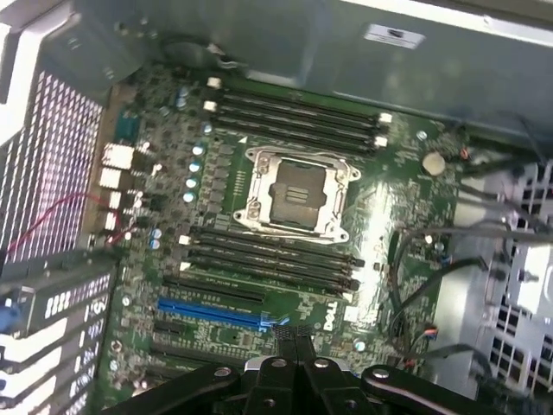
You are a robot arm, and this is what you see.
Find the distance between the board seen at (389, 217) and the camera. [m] Around 0.30 m.
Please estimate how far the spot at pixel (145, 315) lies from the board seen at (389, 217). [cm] I get 23 cm.
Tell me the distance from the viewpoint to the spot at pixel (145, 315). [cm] Maybe 30 cm.
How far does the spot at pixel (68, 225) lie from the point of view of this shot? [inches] Depth: 10 in.
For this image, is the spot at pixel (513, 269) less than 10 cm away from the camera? no
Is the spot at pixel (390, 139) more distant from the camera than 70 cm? no
